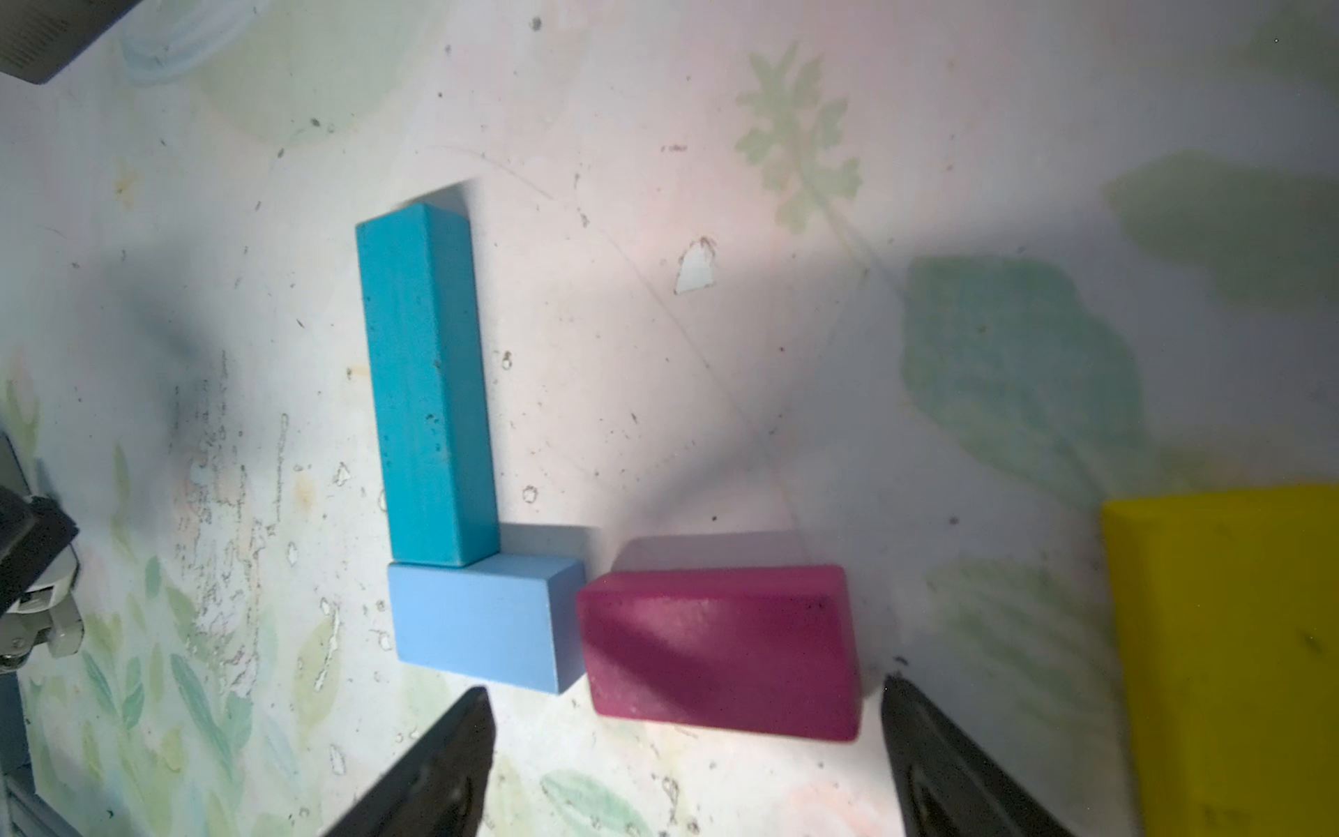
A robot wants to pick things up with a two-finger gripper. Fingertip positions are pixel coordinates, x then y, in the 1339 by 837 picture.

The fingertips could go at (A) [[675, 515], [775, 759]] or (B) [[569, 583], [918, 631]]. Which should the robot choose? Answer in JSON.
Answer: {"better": "A", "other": "blocked"}

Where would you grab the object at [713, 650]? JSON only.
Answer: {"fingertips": [[699, 516], [735, 752]]}

